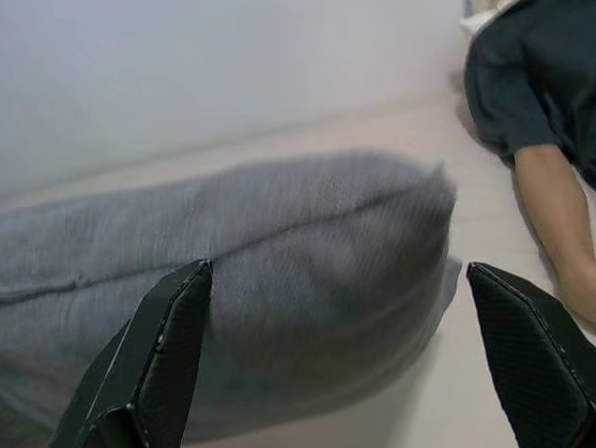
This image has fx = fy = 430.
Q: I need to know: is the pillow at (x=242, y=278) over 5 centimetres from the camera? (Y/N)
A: Y
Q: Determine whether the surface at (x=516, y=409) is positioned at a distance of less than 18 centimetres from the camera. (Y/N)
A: Y
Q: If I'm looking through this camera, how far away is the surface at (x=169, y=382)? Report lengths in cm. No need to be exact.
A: It's roughly 8 centimetres from the lens.
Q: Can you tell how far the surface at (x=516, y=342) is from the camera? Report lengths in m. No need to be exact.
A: Looks like 0.09 metres.
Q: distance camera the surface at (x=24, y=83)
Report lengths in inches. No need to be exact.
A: It's 35 inches away.
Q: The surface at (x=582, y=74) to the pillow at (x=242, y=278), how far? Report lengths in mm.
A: About 661 millimetres, straight-line.
